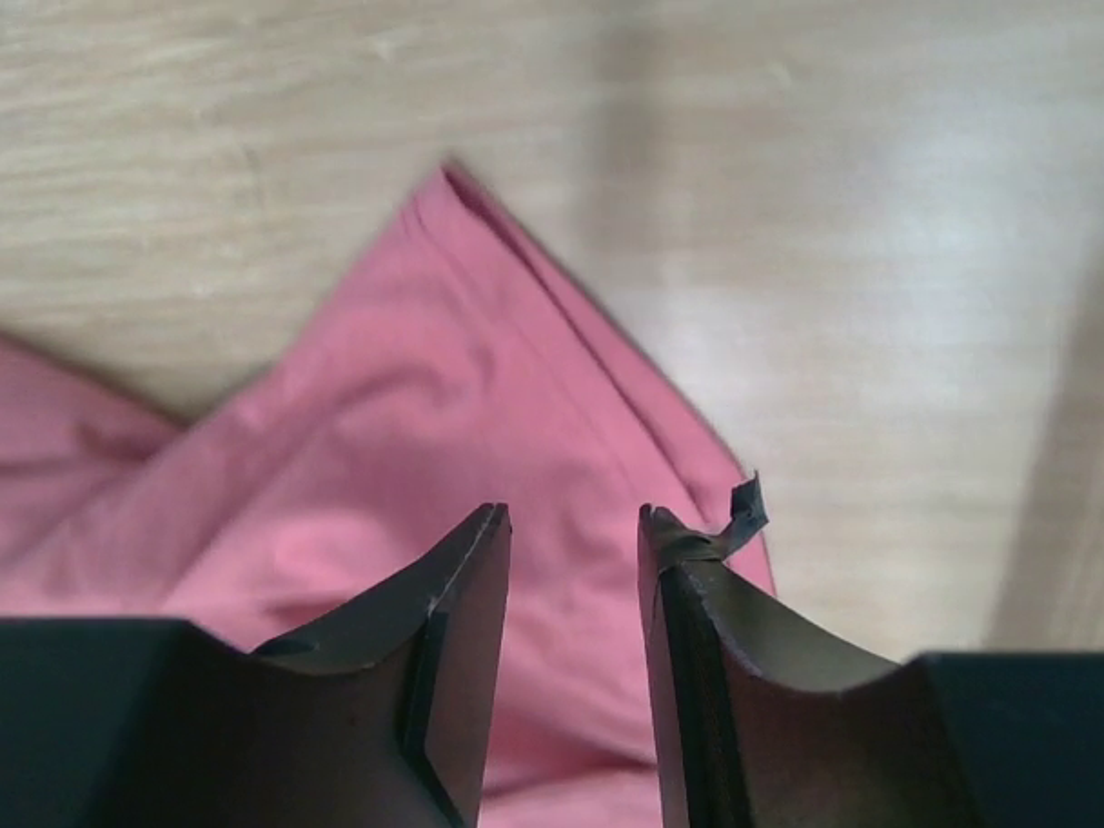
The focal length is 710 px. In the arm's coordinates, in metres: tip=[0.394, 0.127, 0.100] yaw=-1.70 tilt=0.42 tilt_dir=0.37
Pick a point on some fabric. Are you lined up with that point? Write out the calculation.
Fabric: pixel (458, 380)
Where the gripper would land: (630, 369)
Error right in the picture ~ -0.056 m
Error up in the picture ~ -0.009 m
Picture right, in the arm's axes = (cos(yaw), sin(yaw)) = (cos(-1.70), sin(-1.70)) = (-0.129, -0.992)
Picture up, in the arm's axes = (-sin(yaw), cos(yaw)) = (0.992, -0.129)
Move = error right * picture right + error up * picture up = -0.056 * (-0.129, -0.992) + (-0.009) * (0.992, -0.129) = (-0.002, 0.057) m
New position = tip + move = (0.394, 0.127) + (-0.002, 0.057) = (0.392, 0.184) m
Distance to move = sqrt((-0.002)**2 + 0.057**2) = 0.057 m
Lined up (within 0.02 m)? 0.057 >= 0.02, so no
